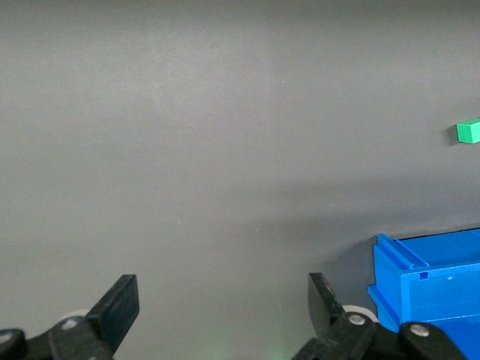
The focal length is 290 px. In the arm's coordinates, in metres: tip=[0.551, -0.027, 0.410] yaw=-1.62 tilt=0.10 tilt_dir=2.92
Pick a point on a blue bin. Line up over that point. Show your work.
Blue bin: at (427, 275)
Going straight down, the gripper lands at: (240, 174)
Gap right in the image ≈ 0.295 m
Gap up in the image ≈ -0.143 m
Image right, in the arm's axes = (cos(yaw), sin(yaw)) = (cos(-1.62), sin(-1.62)) = (-0.049, -0.999)
Image up, in the arm's axes = (-sin(yaw), cos(yaw)) = (0.999, -0.049)
Move = gap right * image right + gap up * image up = 0.295 * (-0.049, -0.999) + (-0.143) * (0.999, -0.049) = (-0.157, -0.288) m
Goal = tip + move = (0.551, -0.027) + (-0.157, -0.288) = (0.394, -0.315) m
Distance to move = sqrt((-0.157)^2 + (-0.288)^2) = 0.328 m
Lined up to begin with (within 0.02 m)? 0.328 >= 0.02, so no
